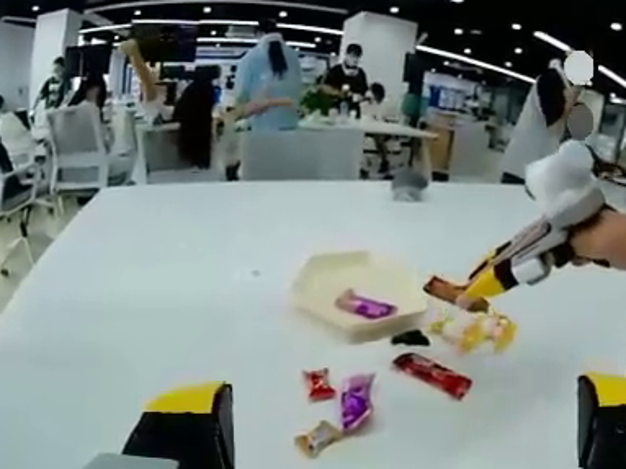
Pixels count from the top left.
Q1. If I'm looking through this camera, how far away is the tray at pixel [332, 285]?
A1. Around 56.6 centimetres.

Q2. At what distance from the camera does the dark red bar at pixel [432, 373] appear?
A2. Looks like 37.5 centimetres.

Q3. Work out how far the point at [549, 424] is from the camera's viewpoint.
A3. I'd say 28.2 centimetres.

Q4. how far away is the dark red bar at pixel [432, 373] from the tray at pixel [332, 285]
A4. roughly 23.4 centimetres

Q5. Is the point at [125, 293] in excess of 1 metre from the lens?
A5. no

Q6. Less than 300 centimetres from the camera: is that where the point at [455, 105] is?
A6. no

